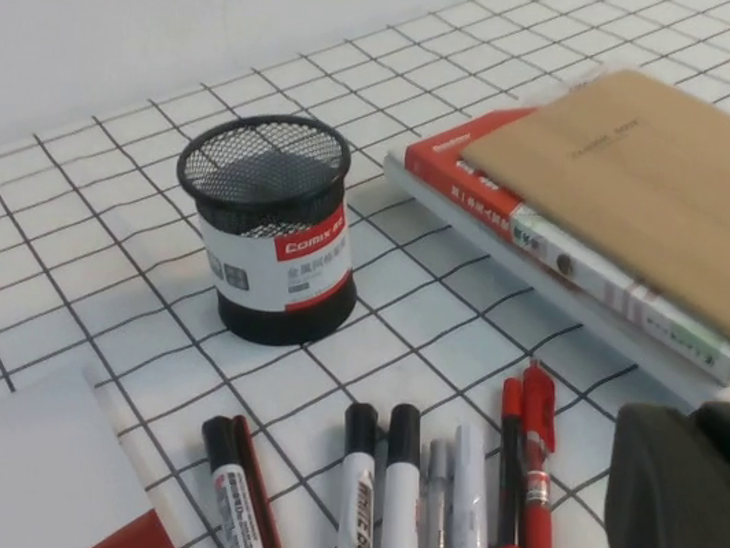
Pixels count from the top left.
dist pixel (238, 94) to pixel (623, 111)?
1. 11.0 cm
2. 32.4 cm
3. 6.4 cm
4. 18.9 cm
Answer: 2.
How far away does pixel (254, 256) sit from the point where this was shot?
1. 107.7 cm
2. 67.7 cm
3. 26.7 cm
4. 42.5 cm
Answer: 4.
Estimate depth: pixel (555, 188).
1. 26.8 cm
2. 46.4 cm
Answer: 2.
